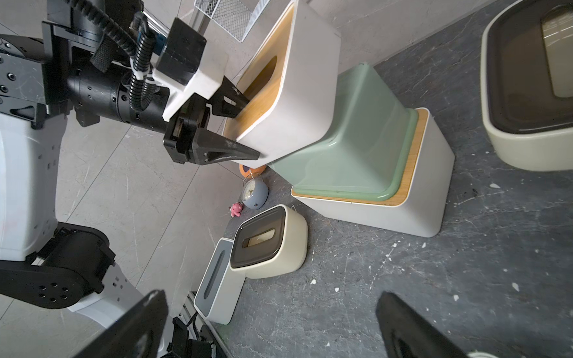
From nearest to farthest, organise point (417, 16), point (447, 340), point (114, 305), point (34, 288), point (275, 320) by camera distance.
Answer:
point (447, 340), point (34, 288), point (114, 305), point (275, 320), point (417, 16)

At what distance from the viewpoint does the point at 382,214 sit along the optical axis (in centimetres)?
28.3

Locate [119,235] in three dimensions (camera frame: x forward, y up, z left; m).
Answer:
(0.658, -0.165, 0.526)

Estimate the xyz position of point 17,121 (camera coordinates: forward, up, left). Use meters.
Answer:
(0.205, 0.055, 0.274)

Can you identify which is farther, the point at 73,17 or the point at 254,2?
the point at 254,2

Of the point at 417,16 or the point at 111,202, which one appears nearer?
the point at 417,16

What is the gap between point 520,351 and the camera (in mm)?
206

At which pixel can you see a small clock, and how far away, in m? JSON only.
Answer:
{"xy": [254, 195], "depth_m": 0.646}

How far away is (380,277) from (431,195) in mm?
127

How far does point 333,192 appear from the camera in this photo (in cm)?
32.5

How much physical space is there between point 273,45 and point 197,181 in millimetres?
675

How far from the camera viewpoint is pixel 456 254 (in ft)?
0.881

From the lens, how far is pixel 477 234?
0.263 metres

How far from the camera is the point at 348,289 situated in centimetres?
34.4

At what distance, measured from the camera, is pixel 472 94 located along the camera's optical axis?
0.343 m

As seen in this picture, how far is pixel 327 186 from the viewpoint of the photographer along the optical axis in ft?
1.045

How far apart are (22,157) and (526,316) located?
0.518m

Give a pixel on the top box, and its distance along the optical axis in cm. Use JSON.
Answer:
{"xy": [305, 93], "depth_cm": 19.4}

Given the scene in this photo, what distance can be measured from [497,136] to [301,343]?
370 millimetres
